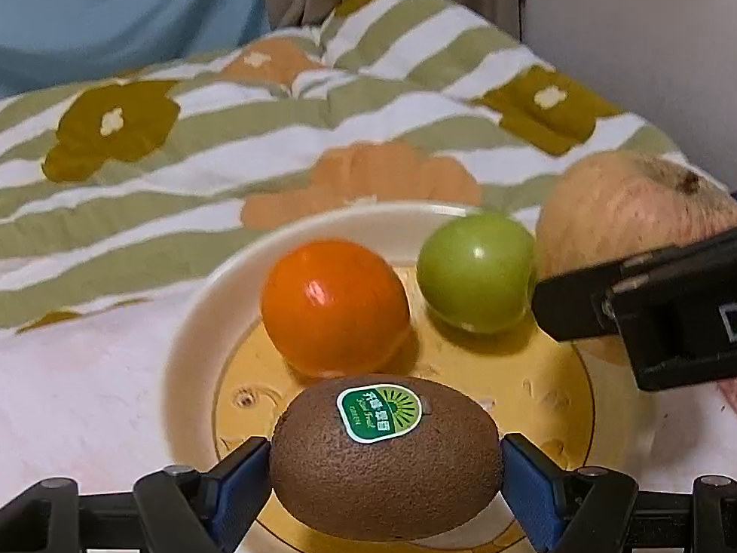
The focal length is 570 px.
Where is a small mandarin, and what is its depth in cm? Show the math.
Position in the image: (334, 304)
Edges: (261, 318), (406, 297)
Size in pixels = sqrt((406 - 261)^2 + (318 - 297)^2) = 147 px
Physical size ≈ 5.9 cm
Depth = focal length * physical size / size in pixels = 570 * 5.9 / 147 = 22.9 cm
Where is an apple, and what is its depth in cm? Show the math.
Position in the image: (477, 263)
Edges: (475, 213), (475, 333)
Size in pixels = 333 - 213 = 120 px
Physical size ≈ 5.2 cm
Depth = focal length * physical size / size in pixels = 570 * 5.2 / 120 = 24.7 cm
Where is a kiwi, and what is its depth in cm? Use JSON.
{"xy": [372, 457], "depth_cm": 12.6}
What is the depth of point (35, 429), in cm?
23.5
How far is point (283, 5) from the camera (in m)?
1.127
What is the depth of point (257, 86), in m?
0.807
